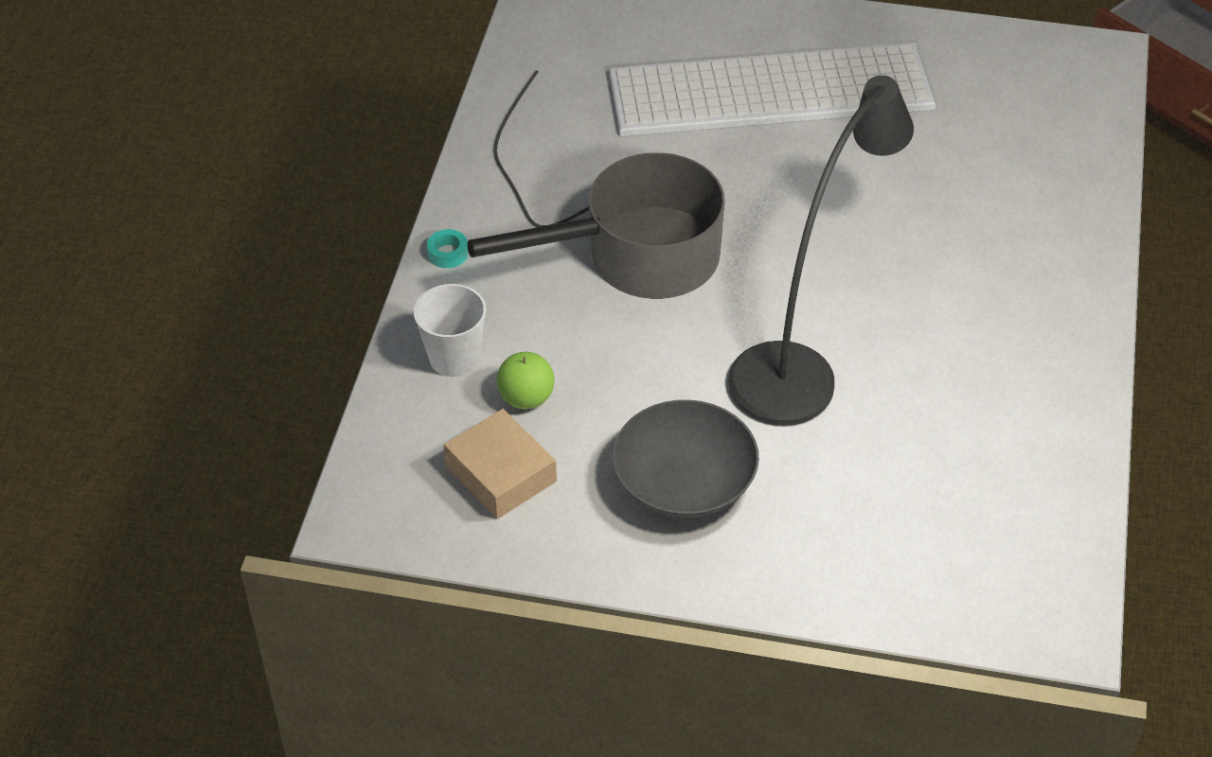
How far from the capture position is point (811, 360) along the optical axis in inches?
97.51

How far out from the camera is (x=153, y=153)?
13.470 ft

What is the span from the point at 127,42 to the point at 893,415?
2.45 metres

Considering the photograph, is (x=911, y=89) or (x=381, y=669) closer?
(x=381, y=669)

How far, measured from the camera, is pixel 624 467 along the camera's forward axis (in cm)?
235.9

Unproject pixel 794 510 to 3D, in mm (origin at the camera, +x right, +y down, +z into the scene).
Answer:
(217, 152, 2349)

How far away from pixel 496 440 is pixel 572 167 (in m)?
0.51

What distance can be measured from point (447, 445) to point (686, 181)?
0.51 m

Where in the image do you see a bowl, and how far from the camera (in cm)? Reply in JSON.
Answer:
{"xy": [686, 458], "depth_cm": 239.6}

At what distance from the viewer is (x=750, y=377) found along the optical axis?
246.0cm

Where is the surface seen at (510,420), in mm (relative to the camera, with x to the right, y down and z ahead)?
(-111, 49, 2388)

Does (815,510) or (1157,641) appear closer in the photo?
(815,510)

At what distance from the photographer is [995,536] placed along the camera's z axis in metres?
2.32

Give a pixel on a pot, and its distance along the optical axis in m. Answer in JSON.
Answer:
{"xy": [641, 216], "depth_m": 2.662}

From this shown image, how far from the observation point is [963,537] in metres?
2.32

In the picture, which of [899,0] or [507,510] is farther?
[899,0]

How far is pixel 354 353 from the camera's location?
12.295ft

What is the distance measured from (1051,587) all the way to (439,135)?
2160mm

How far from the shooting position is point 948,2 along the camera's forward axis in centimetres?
439.8
